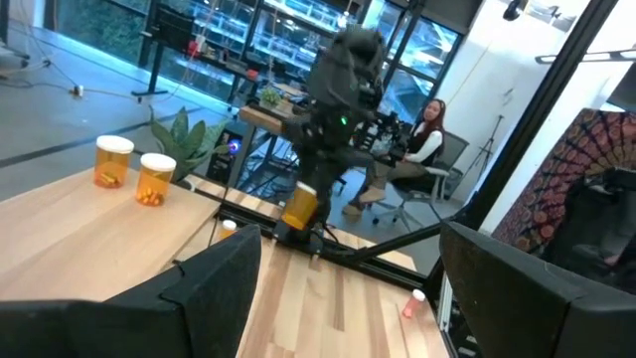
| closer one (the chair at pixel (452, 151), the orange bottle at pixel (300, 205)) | The orange bottle. |
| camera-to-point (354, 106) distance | 0.47 m. |
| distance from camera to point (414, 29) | 4.48 m. |
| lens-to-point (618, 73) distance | 3.35 m. |
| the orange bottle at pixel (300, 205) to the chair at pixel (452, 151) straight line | 3.35 m. |
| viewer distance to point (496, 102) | 4.59 m. |
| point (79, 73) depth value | 3.97 m. |
